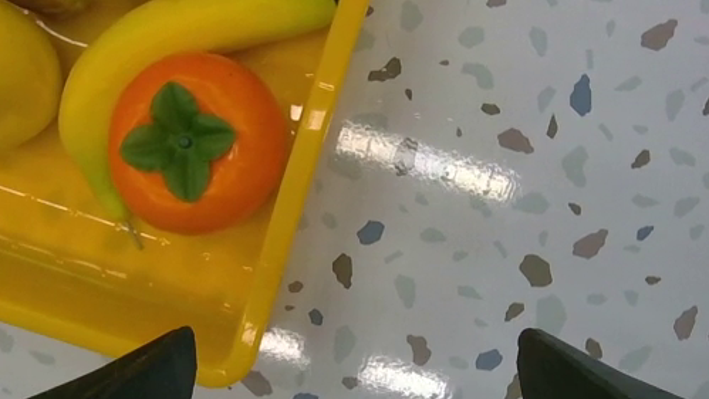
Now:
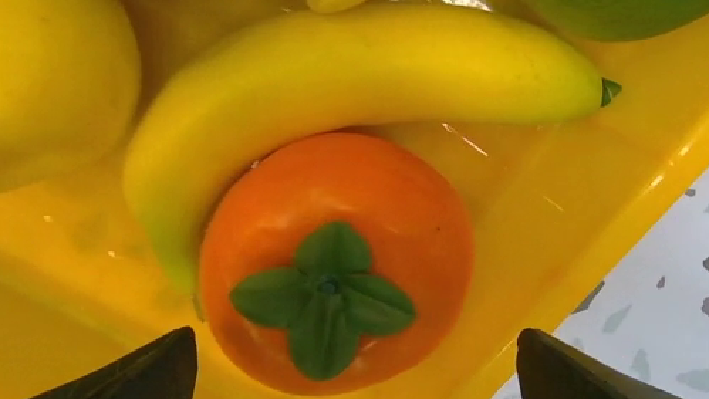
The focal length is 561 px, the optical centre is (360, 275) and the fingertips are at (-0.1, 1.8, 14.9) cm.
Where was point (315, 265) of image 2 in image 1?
[166, 119]
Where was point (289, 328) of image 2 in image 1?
[163, 170]
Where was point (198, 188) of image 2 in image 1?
[103, 120]
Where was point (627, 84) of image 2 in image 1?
out of view
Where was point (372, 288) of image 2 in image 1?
[205, 124]
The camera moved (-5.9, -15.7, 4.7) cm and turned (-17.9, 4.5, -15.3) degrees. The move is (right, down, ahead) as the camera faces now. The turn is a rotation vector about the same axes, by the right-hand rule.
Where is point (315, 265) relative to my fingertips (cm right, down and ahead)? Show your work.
Same point in image 1: (166, 119)
Lens distortion: small
Without the rotation = (166, 119) rotated by (17.9, -4.5, 15.3) degrees = (162, -169)
Disparity in y = -169 − 265 = -434 px
Pixels from centre = -169 − 275 = -444 px
Depth = (focal length × move down − pixels from centre × move ahead) / disparity = (561 × (-15.7) − (-444) × 4.7) / (-434) = (-8807.7 − (-2086.8)) / (-434) = -6720.9 / (-434) = 15.5 cm
Right of the camera = (x − centre x) × depth / focal length = (315 − 360) × 15.5 / 561 = -1.2 cm
Down from the camera = (y − centre y) × depth / focal length = (265 − 275) × 15.5 / 561 = -0.3 cm
From the fingertips = (right, down, depth) − fingertips = (-1.2, -0.3, 15.5) − (-0.1, 1.8, 14.9) = (-1.1, -2.1, 0.6) cm
Between the fingers? no
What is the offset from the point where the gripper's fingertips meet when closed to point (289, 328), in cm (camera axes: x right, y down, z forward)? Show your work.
Same point in image 1: (163, 170)
Lens distortion: small
Without the rotation = (163, 170) rotated by (17.9, -4.5, 15.3) degrees = (148, -101)
Disparity in y = -101 − 328 = -429 px
Pixels from centre = -101 − 275 = -376 px
Depth = (focal length × move down − pixels from centre × move ahead) / disparity = (561 × (-15.7) − (-376) × 4.7) / (-429) = (-8807.7 − (-1767.2)) / (-429) = -7040.5 / (-429) = 16.4 cm
Right of the camera = (x − centre x) × depth / focal length = (289 − 360) × 16.4 / 561 = -2.1 cm
Down from the camera = (y − centre y) × depth / focal length = (328 − 275) × 16.4 / 561 = 1.5 cm
From the fingertips = (right, down, depth) − fingertips = (-2.1, 1.5, 16.4) − (-0.1, 1.8, 14.9) = (-2.0, -0.3, 1.5) cm
Between the fingers? maybe
